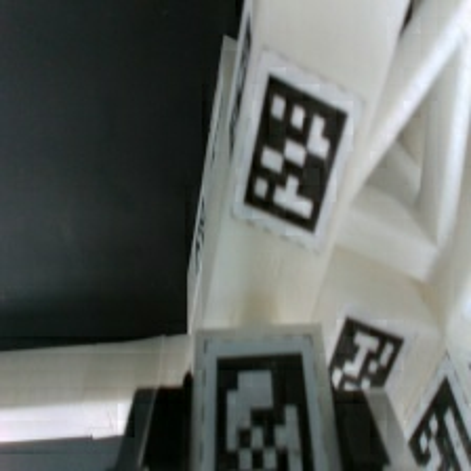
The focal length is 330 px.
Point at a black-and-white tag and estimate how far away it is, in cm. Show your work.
Pixel: (299, 137)
Edges: (248, 136), (342, 166)
Apparent size = sqrt((342 - 248)^2 + (166 - 136)^2) = 99 px
Actual size: about 2.5 cm
Depth = focal length * actual size / apparent size = 330 * 2.5 / 99 = 8.3 cm
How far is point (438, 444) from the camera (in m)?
0.108
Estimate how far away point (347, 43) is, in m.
0.076
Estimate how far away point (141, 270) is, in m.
0.222
